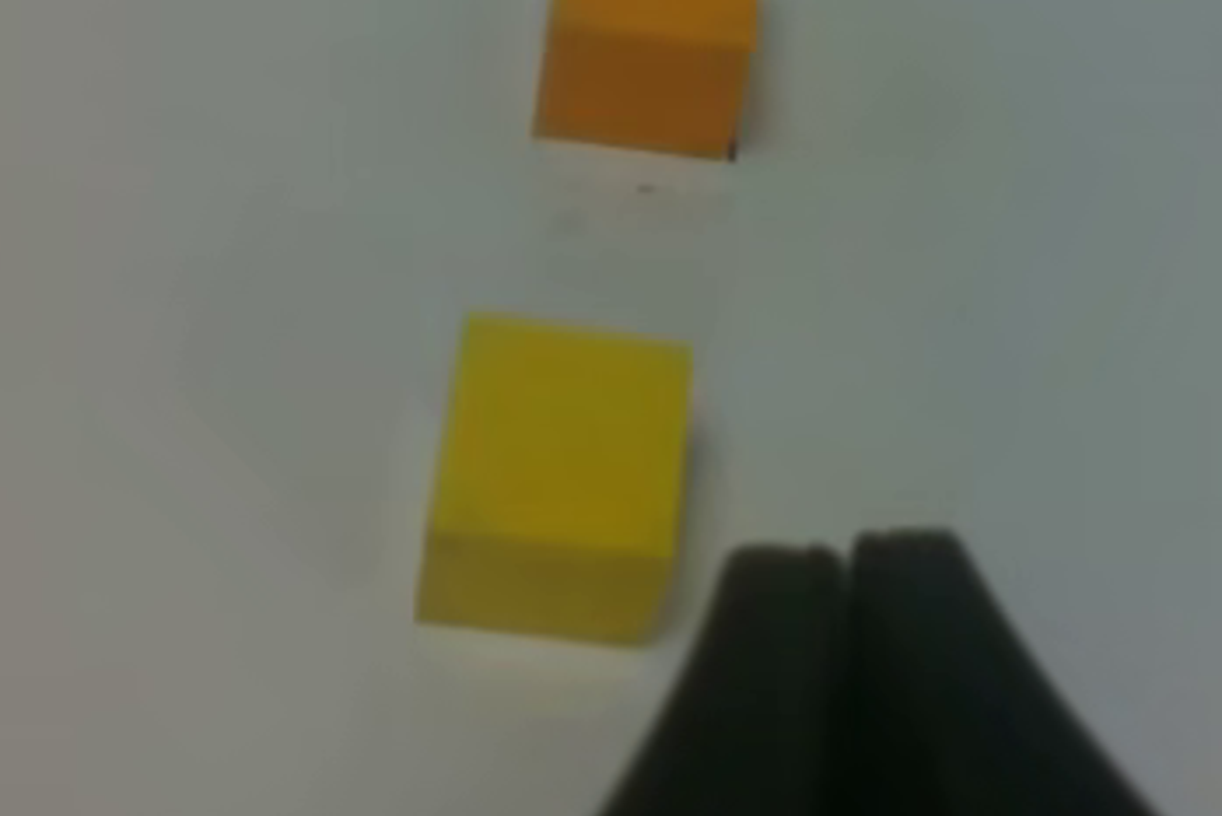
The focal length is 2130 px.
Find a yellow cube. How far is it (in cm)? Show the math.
Location: (558, 471)
Edge pixels: (540, 634), (578, 328)
Apparent span = √((578 − 540)² + (634 − 328)²) = 308 px
True span ≈ 5.4 cm
Distance from the camera = focal length × true span ÷ apparent span = 2130 × 5.4 ÷ 308 = 37.3 cm
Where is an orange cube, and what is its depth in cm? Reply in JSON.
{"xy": [649, 5], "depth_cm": 41.7}
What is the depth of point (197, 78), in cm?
43.6
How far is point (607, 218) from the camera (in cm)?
43.5
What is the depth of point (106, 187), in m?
0.416
